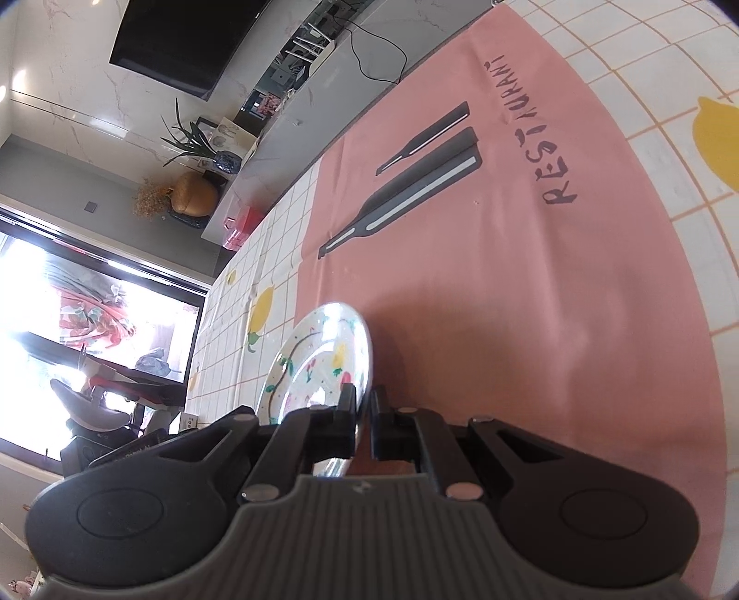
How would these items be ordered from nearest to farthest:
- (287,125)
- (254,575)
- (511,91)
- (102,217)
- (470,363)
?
1. (254,575)
2. (470,363)
3. (511,91)
4. (287,125)
5. (102,217)

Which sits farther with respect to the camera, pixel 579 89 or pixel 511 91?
pixel 511 91

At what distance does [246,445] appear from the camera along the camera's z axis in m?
0.077

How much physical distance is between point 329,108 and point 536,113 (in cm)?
156.3

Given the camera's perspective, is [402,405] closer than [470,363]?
No

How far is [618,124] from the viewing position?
0.379ft

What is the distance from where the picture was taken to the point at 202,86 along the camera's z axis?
55.16 inches

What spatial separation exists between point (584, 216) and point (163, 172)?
8.707 feet

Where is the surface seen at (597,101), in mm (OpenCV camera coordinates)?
(124, -111, 126)

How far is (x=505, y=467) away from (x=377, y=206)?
23.1 centimetres

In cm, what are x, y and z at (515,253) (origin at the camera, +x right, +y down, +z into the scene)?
(7.2, -2.8, 15.2)

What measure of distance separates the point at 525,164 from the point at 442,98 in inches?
5.18

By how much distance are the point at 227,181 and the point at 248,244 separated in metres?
1.961

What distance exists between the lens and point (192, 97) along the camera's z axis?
1530 mm

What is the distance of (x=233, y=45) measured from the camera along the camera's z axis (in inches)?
47.72

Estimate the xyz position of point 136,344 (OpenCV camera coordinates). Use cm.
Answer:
(-197.2, 28.3, 252.8)

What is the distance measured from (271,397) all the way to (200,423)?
1.183ft

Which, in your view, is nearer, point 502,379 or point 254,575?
point 254,575

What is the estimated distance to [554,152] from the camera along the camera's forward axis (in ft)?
0.476

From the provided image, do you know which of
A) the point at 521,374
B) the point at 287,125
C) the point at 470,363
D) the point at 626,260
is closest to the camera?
the point at 626,260

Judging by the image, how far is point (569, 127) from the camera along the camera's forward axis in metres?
0.140

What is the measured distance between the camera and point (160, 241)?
231.2cm

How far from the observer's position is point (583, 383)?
109 millimetres
